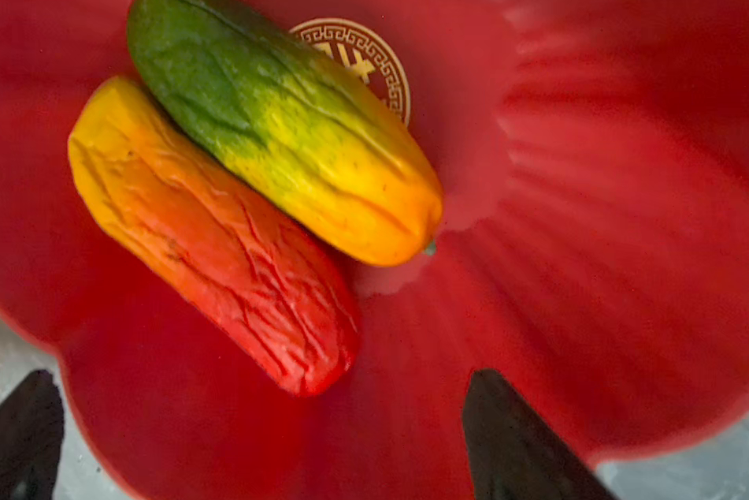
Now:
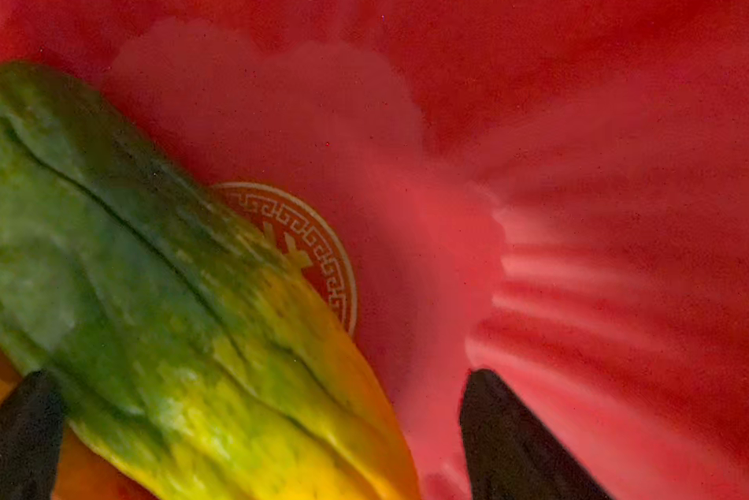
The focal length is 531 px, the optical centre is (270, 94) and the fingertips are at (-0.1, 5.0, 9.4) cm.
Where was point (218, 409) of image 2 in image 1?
[289, 112]
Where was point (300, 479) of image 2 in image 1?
[344, 154]
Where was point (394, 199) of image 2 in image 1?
[429, 14]
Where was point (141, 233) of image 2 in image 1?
[238, 30]
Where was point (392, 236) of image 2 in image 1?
[430, 42]
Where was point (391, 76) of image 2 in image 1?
out of view
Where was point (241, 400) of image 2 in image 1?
[302, 107]
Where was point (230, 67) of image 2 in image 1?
out of view
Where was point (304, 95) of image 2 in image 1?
out of view
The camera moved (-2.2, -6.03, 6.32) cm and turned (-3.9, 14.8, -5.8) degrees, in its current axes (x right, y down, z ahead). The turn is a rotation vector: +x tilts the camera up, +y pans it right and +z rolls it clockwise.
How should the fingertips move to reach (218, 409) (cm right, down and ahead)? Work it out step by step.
In image 1: (289, 112)
Lens distortion: small
Corrected for the turn = (289, 112) rotated by (3.9, -14.8, 5.8) degrees = (150, 70)
Shift in y = 70 − 409 = -339 px
Pixels from centre = 70 − 94 = -24 px
Depth = (focal length × move down − pixels from centre × move ahead) / shift = (531 × (-6.03) − (-24) × 6.32) / (-339) = (-3201.93 − (-151.68)) / (-339) = -3050.25 / (-339) = 9.0 cm
Right of the camera ≈ -0.9 cm
Down from the camera ≈ 5.0 cm
Offset = (right, down, depth) − fingertips = (-0.9, 5.0, 9.0) − (-0.1, 5.0, 9.4) = (-0.8, 0.0, -0.4) cm
Between the fingers? yes
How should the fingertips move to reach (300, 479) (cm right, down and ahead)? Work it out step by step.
In image 1: (344, 154)
Lens distortion: small
Corrected for the turn = (344, 154) rotated by (3.9, -14.8, 5.8) degrees = (202, 118)
Shift in y = 118 − 479 = -361 px
Pixels from centre = 118 − 94 = 24 px
Depth = (focal length × move down − pixels from centre × move ahead) / shift = (531 × (-6.03) − 24 × 6.32) / (-361) = (-3201.93 − 151.68) / (-361) = -3353.61 / (-361) = 9.3 cm
Right of the camera ≈ 0.5 cm
Down from the camera ≈ 6.3 cm
Offset = (right, down, depth) − fingertips = (0.5, 6.3, 9.3) − (-0.1, 5.0, 9.4) = (0.6, 1.3, -0.1) cm
Between the fingers? maybe
